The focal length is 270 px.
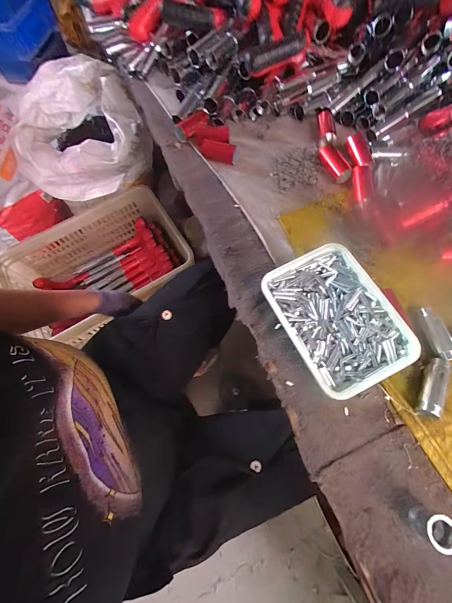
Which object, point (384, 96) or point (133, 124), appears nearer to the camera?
point (384, 96)

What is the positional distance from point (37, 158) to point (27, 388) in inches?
31.70

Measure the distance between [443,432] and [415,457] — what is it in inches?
1.73

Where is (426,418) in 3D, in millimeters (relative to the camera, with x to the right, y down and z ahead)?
(236, 138, 317)

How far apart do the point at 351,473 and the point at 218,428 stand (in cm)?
23.2

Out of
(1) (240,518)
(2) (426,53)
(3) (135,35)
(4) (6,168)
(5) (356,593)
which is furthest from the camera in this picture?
(4) (6,168)

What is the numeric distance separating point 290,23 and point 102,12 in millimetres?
591

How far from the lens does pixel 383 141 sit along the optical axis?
0.467m

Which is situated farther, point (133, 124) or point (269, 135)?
point (133, 124)

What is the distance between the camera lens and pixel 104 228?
979mm

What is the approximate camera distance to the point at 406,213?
1.340 feet

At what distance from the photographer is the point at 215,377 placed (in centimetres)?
91.6

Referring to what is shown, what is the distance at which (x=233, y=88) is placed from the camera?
0.525m

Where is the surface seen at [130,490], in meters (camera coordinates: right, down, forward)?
(-0.089, 0.177, 0.252)

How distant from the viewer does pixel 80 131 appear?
1.044m

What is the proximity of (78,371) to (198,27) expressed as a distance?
0.707 meters

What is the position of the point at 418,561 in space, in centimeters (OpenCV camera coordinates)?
(19.7, 26.6, 27.4)

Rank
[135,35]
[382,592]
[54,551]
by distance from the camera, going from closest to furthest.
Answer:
1. [54,551]
2. [382,592]
3. [135,35]

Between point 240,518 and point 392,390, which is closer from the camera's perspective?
point 392,390

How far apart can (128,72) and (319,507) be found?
46.79 inches

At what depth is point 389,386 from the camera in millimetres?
334

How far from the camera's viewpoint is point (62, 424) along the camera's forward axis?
0.749ft

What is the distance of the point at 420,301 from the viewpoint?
1.246 feet
